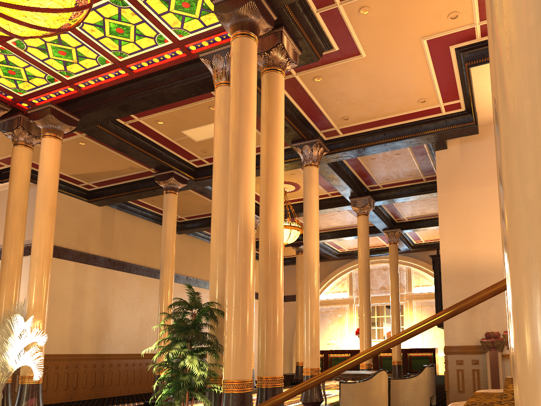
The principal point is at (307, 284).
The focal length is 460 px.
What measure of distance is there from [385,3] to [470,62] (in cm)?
192

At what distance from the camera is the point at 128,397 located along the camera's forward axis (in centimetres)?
1397

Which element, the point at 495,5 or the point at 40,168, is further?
the point at 40,168

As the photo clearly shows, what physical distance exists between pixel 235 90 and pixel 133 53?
115 inches

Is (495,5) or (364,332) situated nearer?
(495,5)

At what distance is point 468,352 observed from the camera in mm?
9931

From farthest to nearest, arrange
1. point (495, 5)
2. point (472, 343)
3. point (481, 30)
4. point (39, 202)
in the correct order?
point (472, 343) → point (39, 202) → point (481, 30) → point (495, 5)

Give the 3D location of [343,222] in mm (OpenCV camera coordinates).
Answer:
(1371, -2389, 17693)

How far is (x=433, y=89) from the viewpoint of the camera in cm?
882

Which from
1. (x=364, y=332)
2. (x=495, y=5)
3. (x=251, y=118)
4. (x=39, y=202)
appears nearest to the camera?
(x=495, y=5)

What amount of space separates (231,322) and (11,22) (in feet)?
16.9

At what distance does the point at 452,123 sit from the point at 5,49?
836 centimetres

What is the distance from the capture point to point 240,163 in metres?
5.75

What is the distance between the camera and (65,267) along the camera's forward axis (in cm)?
1315

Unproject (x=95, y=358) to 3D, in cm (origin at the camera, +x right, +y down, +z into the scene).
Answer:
(-634, 223, 1388)

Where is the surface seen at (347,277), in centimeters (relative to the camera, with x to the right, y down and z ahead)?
(207, -36, 2308)

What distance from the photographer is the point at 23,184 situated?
8.94 m

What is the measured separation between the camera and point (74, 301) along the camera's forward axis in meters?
13.4

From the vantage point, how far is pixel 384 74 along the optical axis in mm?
8326

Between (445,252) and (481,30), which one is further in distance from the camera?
(445,252)

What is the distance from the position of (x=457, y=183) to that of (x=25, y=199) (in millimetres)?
9093

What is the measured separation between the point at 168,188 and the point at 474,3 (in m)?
8.02

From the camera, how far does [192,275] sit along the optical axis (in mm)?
18494
